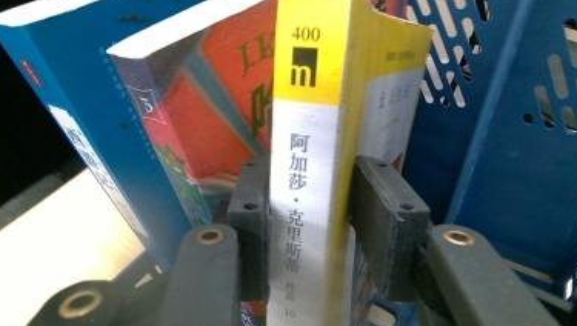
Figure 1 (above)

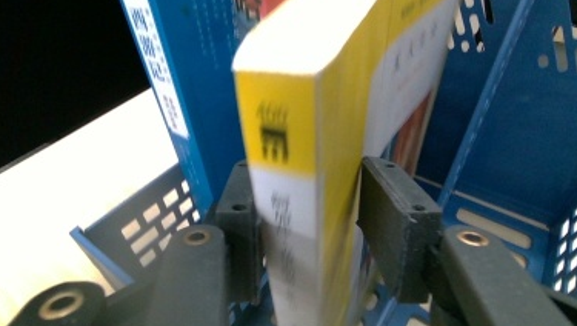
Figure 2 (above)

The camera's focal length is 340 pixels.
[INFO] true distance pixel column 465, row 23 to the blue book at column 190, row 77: 19.9 centimeters.
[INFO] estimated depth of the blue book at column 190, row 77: 17.6 centimeters.
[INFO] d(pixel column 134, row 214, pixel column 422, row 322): 21.4 centimeters.
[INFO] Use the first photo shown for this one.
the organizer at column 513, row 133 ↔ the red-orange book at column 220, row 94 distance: 20.7 centimeters.
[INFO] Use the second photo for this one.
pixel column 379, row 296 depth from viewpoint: 24.8 centimeters.
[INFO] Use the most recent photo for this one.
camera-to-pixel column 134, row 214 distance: 22.5 centimeters.
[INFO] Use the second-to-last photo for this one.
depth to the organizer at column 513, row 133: 22.1 centimeters.
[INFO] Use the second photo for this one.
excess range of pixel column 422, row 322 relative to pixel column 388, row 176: 14.9 centimeters.
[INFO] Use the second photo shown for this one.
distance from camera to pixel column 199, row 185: 23.1 centimeters.
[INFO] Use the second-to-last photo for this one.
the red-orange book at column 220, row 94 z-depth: 9.9 centimeters.
